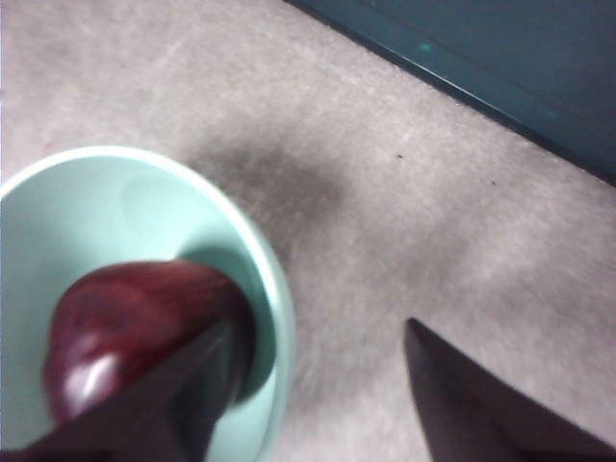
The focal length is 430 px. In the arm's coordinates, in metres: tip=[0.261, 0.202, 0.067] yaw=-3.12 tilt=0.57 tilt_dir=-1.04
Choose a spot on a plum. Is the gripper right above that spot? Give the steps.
Plum: at (136, 328)
Going straight down, the gripper lands at: (319, 333)
Error right in the picture: about -0.045 m
Error up in the picture: about 0.001 m
Picture right, in the arm's axes = (cos(yaw), sin(yaw)) = (cos(-3.12), sin(-3.12)) = (-1.000, -0.022)
Picture up, in the arm's axes = (-sin(yaw), cos(yaw)) = (0.022, -1.000)
Move = error right * picture right + error up * picture up = -0.045 * (-1.000, -0.022) + 0.001 * (0.022, -1.000) = (0.045, 0.000) m
Target = tip + move = (0.261, 0.202) + (0.045, 0.000) = (0.306, 0.202) m
Distance to move = sqrt(0.045^2 + 0.000^2) = 0.045 m
Lined up (within 0.02 m)? 0.045 >= 0.02, so no
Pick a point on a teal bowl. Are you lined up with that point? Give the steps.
Teal bowl: at (97, 202)
Going straight down, the gripper lands at: (319, 333)
Error right in the picture: about -0.082 m
Error up in the picture: about 0.042 m
Picture right, in the arm's axes = (cos(yaw), sin(yaw)) = (cos(-3.12), sin(-3.12)) = (-1.000, -0.022)
Picture up, in the arm's axes = (-sin(yaw), cos(yaw)) = (0.022, -1.000)
Move = error right * picture right + error up * picture up = -0.082 * (-1.000, -0.022) + 0.042 * (0.022, -1.000) = (0.083, -0.040) m
Target = tip + move = (0.261, 0.202) + (0.083, -0.040) = (0.344, 0.162) m
Distance to move = sqrt(0.083^2 + (-0.040)^2) = 0.092 m
Lined up (within 0.02 m)? 0.092 >= 0.02, so no
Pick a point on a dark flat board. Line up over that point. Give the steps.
Dark flat board: at (500, 58)
Going straight down, the gripper lands at: (319, 333)
Error right in the picture: about 0.055 m
Error up in the picture: about 0.093 m
Picture right, in the arm's axes = (cos(yaw), sin(yaw)) = (cos(-3.12), sin(-3.12)) = (-1.000, -0.022)
Picture up, in the arm's axes = (-sin(yaw), cos(yaw)) = (0.022, -1.000)
Move = error right * picture right + error up * picture up = 0.055 * (-1.000, -0.022) + 0.093 * (0.022, -1.000) = (-0.053, -0.094) m
Target = tip + move = (0.261, 0.202) + (-0.053, -0.094) = (0.208, 0.108) m
Distance to move = sqrt((-0.053)^2 + (-0.094)^2) = 0.108 m
Already lined up (within 0.02 m)? 0.108 >= 0.02, so no
